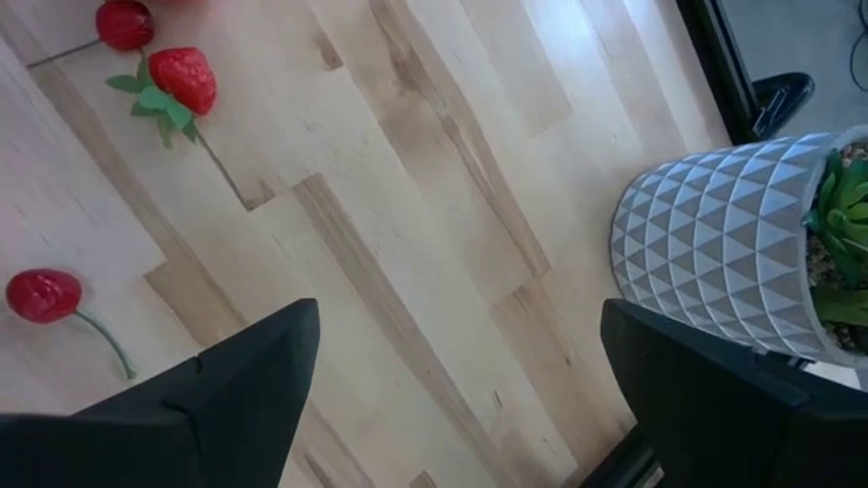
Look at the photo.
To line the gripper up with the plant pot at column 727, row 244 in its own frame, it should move 15 cm right and 3 cm down.
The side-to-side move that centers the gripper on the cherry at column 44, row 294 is 17 cm left.
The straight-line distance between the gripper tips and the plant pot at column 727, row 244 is 20 cm.
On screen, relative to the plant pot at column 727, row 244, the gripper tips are lower.
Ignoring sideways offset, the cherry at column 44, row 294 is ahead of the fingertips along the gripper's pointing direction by 7 cm.
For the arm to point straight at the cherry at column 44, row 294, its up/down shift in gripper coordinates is 3 cm down.
